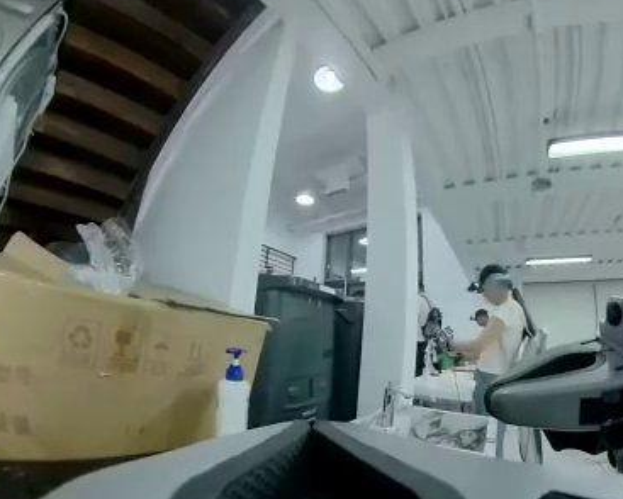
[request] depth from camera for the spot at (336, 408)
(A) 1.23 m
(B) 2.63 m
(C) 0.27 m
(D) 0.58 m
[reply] A
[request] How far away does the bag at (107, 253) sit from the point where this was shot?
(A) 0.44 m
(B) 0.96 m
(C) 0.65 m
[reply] A
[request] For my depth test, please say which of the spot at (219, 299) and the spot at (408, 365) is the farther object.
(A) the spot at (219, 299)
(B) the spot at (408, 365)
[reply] B
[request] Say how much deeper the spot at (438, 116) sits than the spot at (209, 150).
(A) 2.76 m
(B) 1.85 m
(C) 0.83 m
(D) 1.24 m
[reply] C
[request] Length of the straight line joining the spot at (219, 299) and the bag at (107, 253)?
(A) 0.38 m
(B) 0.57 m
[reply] A
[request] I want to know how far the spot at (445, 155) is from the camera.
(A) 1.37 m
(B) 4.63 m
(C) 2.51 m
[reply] C
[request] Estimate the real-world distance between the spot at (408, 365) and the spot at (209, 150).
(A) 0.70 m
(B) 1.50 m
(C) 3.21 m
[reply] B
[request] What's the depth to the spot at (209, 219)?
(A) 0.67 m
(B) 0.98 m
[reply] B
